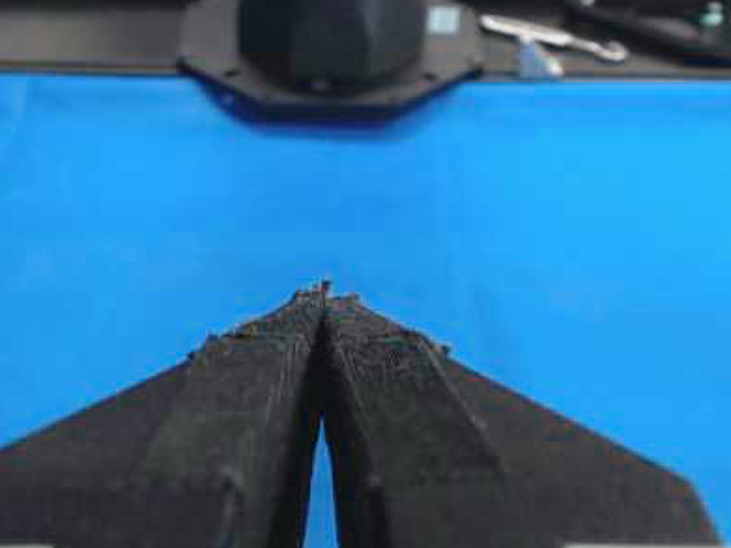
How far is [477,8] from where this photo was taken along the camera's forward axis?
0.947 meters

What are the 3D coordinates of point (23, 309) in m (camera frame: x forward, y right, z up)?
(0.593, -0.173, -0.018)

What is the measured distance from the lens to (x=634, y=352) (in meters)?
0.135

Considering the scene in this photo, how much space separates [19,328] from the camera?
579mm

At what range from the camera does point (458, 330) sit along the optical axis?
1.952ft

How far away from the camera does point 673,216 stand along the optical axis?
687 millimetres

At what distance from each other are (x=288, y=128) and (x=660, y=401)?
0.641 meters

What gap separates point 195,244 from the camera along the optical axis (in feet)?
2.123

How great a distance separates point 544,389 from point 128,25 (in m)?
0.489

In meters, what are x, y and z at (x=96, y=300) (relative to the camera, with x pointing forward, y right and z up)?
(0.602, -0.137, -0.013)

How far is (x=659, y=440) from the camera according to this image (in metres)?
0.129

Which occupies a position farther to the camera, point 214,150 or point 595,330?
point 214,150

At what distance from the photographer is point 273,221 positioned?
0.668 m

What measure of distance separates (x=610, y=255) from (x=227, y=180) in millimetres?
224

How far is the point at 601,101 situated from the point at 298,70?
0.660ft

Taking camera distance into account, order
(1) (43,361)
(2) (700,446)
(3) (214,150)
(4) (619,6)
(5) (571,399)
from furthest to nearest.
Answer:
1. (4) (619,6)
2. (3) (214,150)
3. (5) (571,399)
4. (1) (43,361)
5. (2) (700,446)

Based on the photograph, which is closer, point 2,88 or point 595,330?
point 595,330

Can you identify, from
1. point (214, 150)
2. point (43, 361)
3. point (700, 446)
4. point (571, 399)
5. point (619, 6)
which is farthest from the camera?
point (619, 6)

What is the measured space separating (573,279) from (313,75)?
24.0cm

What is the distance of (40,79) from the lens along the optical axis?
791 millimetres

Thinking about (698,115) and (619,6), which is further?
(619,6)

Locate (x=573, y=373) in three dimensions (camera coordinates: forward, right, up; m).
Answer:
(0.569, 0.098, -0.047)

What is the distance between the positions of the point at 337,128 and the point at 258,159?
0.064 m
